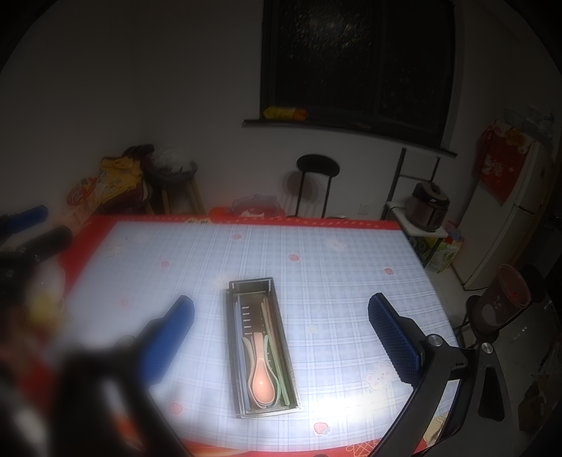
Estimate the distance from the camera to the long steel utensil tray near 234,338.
14.1 inches
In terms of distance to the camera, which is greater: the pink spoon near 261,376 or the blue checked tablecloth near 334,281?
the blue checked tablecloth
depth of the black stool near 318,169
45.7 inches
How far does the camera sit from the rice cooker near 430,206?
42.7 inches
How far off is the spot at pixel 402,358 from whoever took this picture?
2.6 inches
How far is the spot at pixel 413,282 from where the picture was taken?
19.9 inches
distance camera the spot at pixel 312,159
44.9 inches
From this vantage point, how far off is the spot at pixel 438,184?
54.3 inches
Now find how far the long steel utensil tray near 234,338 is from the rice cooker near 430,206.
50.9 inches
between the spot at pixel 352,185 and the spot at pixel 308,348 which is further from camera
the spot at pixel 352,185
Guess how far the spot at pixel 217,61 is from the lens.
35.9 inches
